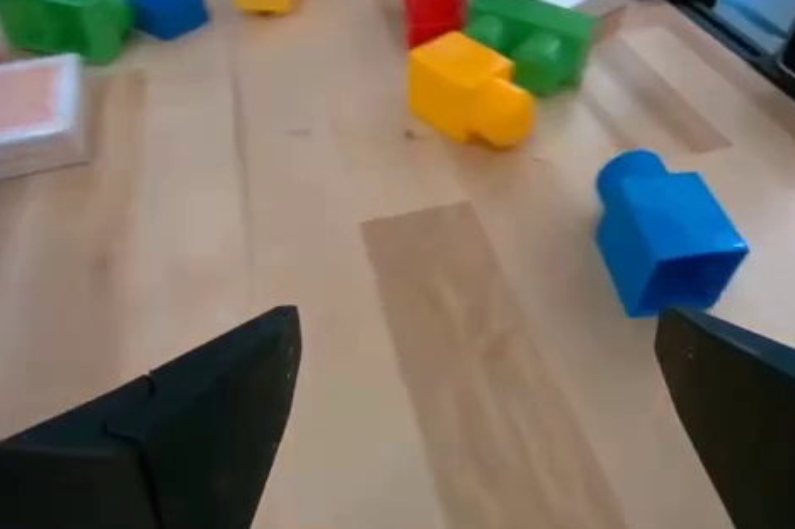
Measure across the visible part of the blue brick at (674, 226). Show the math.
Physical size ≈ 4.4 cm
Endpoints: (601, 256), (722, 207)
Size in the image = √((722 − 601)² + (256 − 207)²) = 131 px
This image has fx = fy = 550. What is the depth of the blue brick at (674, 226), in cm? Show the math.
Depth = focal length × physical size ÷ size in the image = 550 × 4.4 ÷ 131 = 18.5 cm
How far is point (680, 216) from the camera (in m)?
0.18
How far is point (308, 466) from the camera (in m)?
0.16
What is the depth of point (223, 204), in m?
0.23
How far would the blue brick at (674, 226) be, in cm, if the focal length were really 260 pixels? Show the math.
Depth = focal length × physical size ÷ size in the image = 260 × 4.4 ÷ 131 = 8.7 cm
